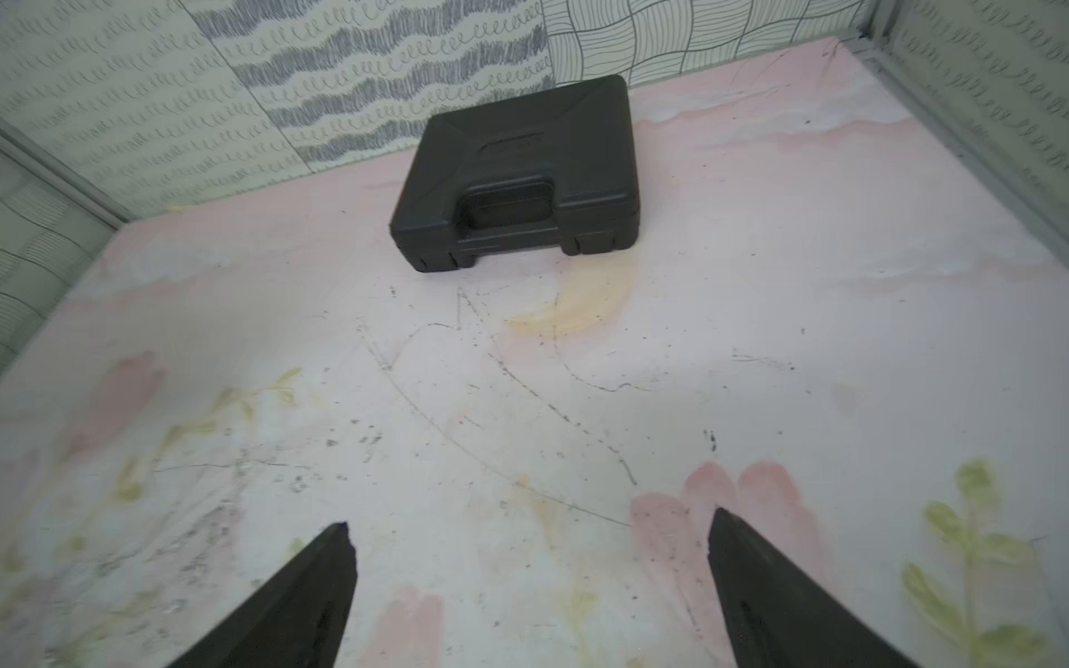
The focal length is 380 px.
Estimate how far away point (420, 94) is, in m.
0.52
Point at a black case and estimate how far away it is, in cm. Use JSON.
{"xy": [521, 175], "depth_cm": 34.4}
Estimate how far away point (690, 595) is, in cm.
21.4
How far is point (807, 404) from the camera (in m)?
0.25
